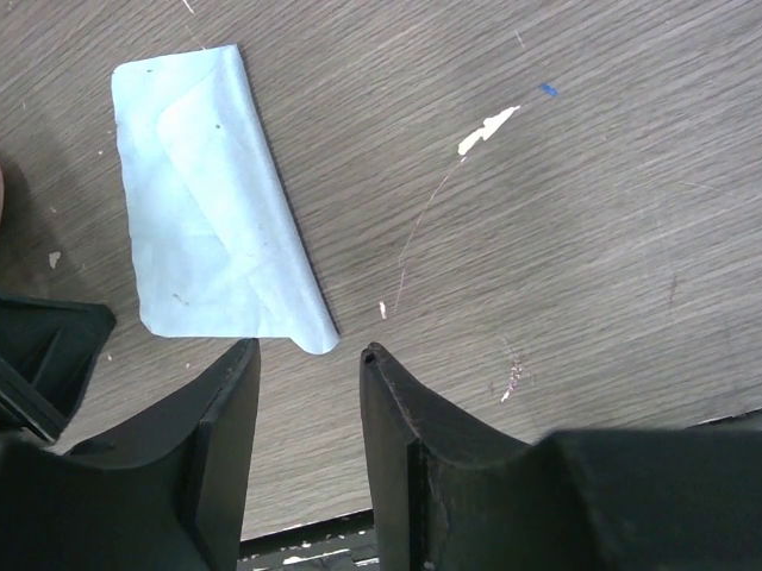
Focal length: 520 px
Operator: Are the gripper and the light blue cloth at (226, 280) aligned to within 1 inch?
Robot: no
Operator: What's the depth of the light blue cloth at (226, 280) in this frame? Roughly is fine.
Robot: 10 inches
